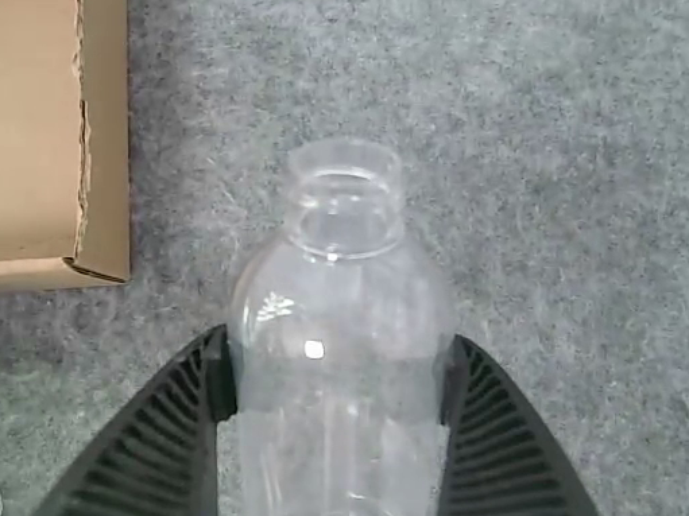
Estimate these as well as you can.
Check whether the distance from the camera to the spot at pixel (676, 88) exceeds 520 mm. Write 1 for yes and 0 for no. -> 0
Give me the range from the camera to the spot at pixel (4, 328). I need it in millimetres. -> Roughly 259 mm.
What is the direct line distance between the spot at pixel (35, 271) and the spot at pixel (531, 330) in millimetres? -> I'd say 193 mm.
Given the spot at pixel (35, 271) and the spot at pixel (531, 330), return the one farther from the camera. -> The spot at pixel (531, 330) sits farther back.
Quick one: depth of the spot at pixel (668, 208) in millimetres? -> Close to 267 mm.
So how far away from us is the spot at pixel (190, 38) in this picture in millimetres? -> The spot at pixel (190, 38) sits about 287 mm away.
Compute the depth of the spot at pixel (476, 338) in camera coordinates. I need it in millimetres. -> 256 mm.
